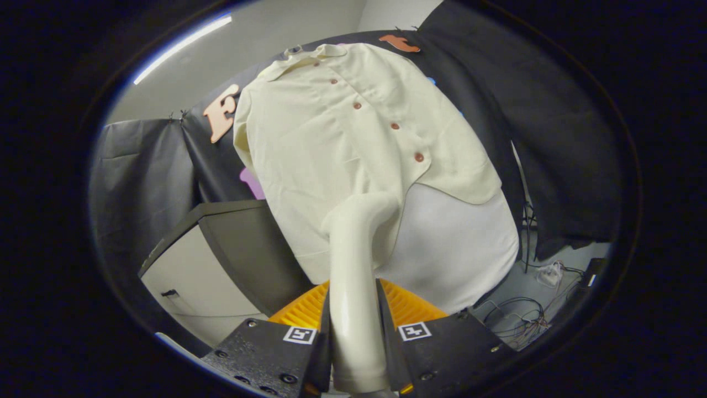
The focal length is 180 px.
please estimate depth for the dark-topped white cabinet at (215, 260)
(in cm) 14.7 cm
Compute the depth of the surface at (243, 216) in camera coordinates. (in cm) 21.4 cm
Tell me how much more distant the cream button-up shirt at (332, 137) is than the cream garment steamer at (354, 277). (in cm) 16.5 cm
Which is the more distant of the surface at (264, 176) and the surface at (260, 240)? the surface at (264, 176)
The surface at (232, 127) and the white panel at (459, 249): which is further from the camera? the surface at (232, 127)
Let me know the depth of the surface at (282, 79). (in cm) 28.6 cm
